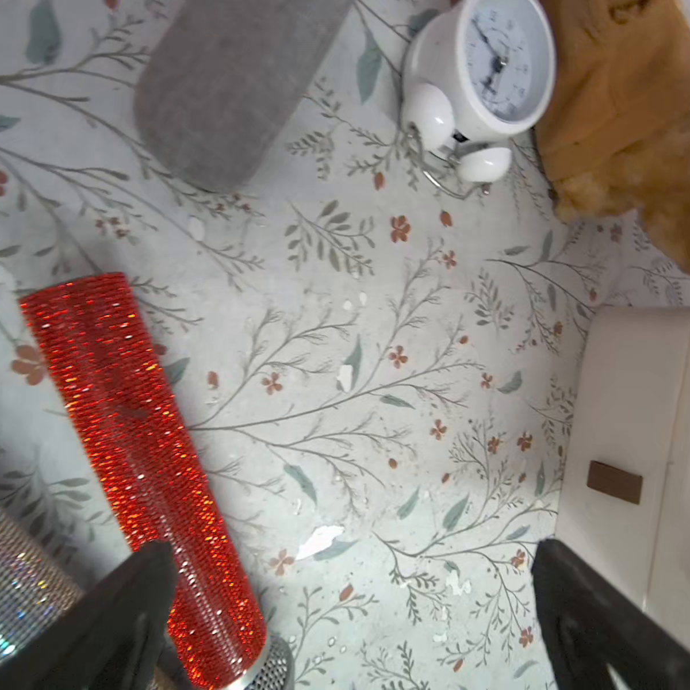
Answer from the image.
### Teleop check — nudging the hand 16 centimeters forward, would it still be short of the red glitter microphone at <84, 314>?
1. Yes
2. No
2

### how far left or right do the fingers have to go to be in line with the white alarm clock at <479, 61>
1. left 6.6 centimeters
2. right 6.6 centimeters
2

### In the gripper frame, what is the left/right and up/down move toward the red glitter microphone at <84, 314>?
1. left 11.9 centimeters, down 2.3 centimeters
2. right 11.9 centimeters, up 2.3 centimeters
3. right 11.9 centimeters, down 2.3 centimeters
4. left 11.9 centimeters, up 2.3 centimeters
4

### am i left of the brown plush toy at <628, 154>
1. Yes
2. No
1

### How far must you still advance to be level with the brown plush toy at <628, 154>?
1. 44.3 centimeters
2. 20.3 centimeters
2

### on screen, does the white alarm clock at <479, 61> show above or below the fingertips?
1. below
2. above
2

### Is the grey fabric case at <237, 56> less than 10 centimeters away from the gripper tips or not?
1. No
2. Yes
1

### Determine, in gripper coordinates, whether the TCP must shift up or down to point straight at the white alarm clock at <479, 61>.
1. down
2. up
2

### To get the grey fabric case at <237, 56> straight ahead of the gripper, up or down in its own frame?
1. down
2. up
2

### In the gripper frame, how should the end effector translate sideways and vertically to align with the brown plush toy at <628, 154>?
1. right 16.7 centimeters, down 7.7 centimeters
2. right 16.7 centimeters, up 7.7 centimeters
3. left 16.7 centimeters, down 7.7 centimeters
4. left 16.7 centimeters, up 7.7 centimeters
2

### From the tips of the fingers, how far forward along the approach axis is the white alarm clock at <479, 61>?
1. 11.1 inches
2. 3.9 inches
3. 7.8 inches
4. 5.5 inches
3

